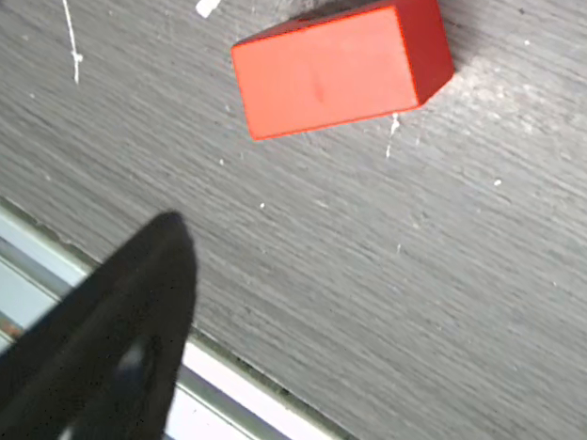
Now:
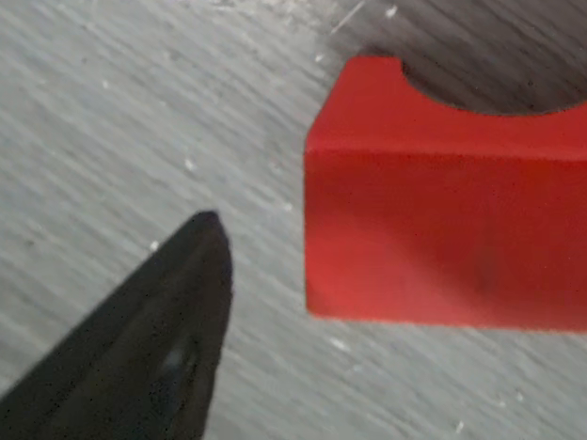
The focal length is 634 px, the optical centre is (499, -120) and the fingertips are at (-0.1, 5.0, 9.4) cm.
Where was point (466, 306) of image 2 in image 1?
[319, 115]
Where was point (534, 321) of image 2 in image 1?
[352, 115]
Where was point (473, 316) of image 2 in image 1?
[324, 120]
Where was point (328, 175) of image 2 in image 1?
[244, 63]
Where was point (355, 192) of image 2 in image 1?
[257, 66]
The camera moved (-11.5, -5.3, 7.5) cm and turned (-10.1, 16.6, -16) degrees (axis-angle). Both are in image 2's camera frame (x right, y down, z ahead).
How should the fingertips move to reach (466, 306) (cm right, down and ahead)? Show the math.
Same point in image 1: (319, 115)
Lens distortion: small
With the camera's turn undone = (319, 115) rotated by (10.1, -16.6, 16) degrees = (60, -71)
Parallax in x = 60 - 466 = -406 px
Pixels from centre = 60 - 499 = -439 px
Depth = (focal length * move right - pixels from centre * move ahead) / parallax = (634 * (-11.5) - (-439) * 7.5) / (-406) = (-7291 - (-3292.5)) / (-406) = -3998.5 / (-406) = 9.8 cm
Right of the camera: about -0.5 cm
Down from the camera: about 6.2 cm
Offset = (right, down, depth) - fingertips = (-0.5, 6.2, 9.8) - (-0.1, 5.0, 9.4) = (-0.4, 1.2, 0.4) cm
Between the fingers? maybe
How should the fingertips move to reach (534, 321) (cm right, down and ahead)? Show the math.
Same point in image 1: (352, 115)
Lens distortion: small
With the camera's turn undone = (352, 115) rotated by (10.1, -16.6, 16) degrees = (100, -63)
Parallax in x = 100 - 534 = -434 px
Pixels from centre = 100 - 499 = -399 px
Depth = (focal length * move right - pixels from centre * move ahead) / parallax = (634 * (-11.5) - (-399) * 7.5) / (-434) = (-7291 - (-2992.5)) / (-434) = -4298.5 / (-434) = 9.9 cm
Right of the camera: about 0.6 cm
Down from the camera: about 6.5 cm
Offset = (right, down, depth) - fingertips = (0.6, 6.5, 9.9) - (-0.1, 5.0, 9.4) = (0.7, 1.5, 0.5) cm
Between the fingers? maybe
